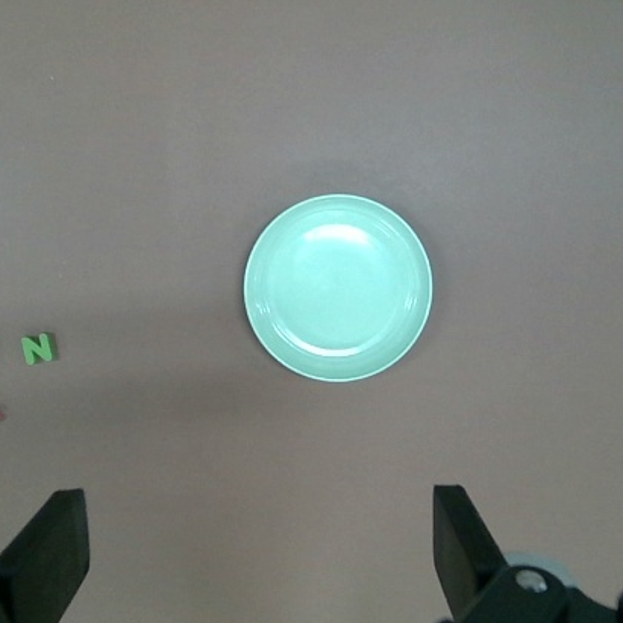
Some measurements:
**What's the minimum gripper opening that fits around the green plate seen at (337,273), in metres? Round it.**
0.20 m.

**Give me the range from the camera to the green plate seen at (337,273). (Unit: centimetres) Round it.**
64 cm.

